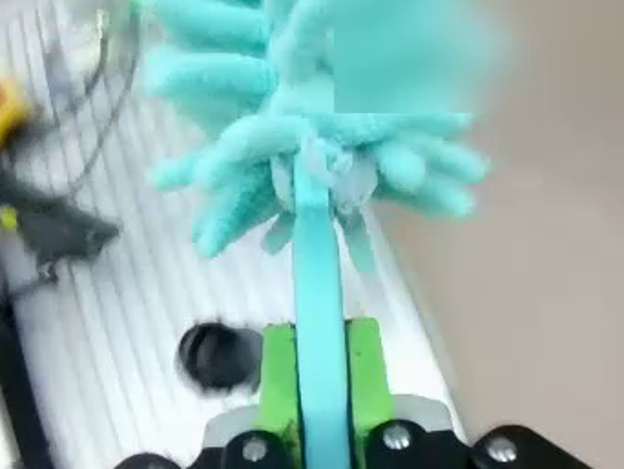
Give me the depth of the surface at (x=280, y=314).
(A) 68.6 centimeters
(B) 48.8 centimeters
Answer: A
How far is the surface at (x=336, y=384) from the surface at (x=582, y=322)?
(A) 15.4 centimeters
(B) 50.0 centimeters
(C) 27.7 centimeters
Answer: B
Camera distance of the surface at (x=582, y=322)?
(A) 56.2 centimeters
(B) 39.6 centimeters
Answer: A
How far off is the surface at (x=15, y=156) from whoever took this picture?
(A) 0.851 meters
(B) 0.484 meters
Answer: A
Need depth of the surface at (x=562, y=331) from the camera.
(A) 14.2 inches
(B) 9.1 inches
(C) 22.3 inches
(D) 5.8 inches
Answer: C
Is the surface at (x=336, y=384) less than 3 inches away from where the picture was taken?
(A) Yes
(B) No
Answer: B
